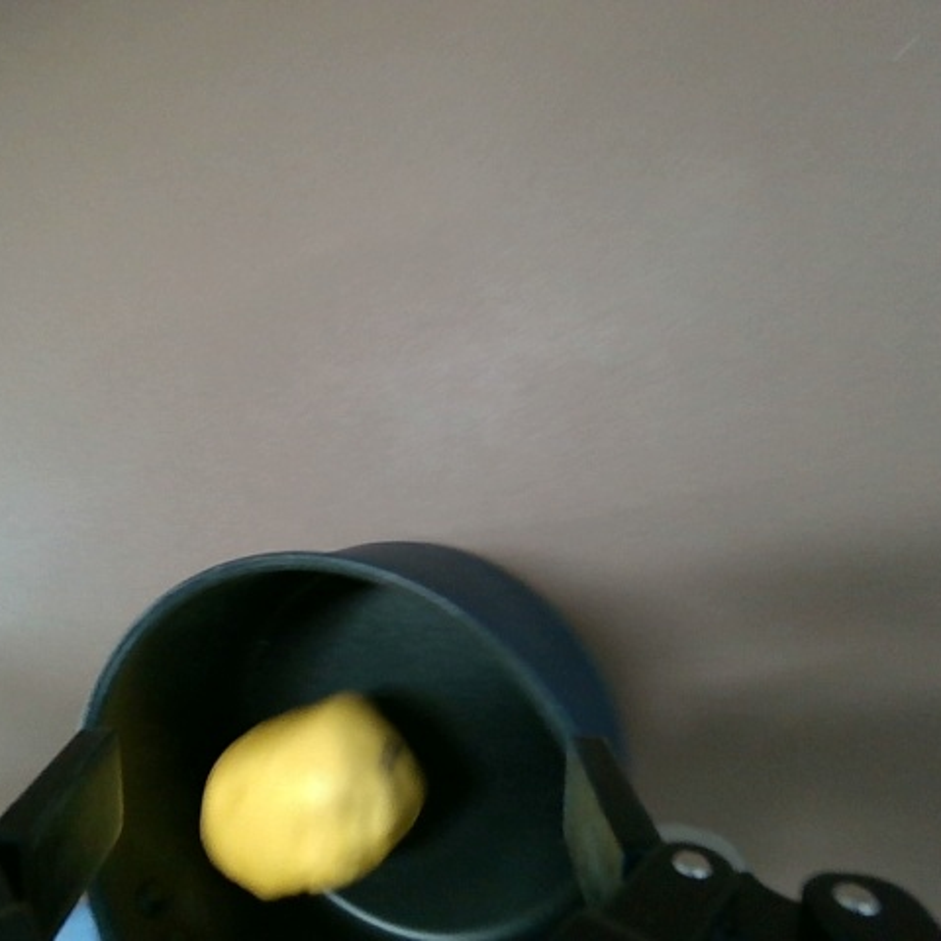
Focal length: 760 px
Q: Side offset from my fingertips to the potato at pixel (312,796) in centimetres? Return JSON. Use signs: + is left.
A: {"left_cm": 1.6}
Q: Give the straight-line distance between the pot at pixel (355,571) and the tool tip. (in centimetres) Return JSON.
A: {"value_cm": 5.5}
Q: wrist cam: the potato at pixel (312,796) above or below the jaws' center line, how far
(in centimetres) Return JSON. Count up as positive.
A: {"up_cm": -5.1}
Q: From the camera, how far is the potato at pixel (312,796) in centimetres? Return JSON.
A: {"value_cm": 23.9}
